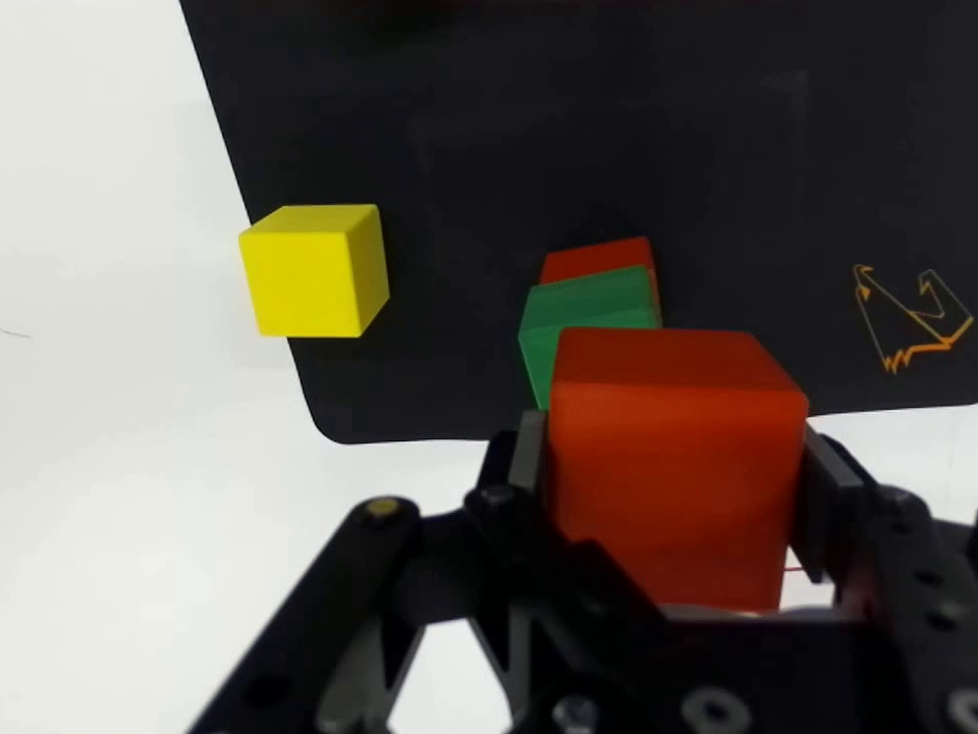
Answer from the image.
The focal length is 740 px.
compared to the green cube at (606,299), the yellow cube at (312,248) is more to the left in this shot.
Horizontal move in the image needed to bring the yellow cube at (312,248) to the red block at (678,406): right.
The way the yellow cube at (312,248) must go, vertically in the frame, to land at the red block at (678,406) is down.
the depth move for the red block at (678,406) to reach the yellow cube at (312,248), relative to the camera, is farther
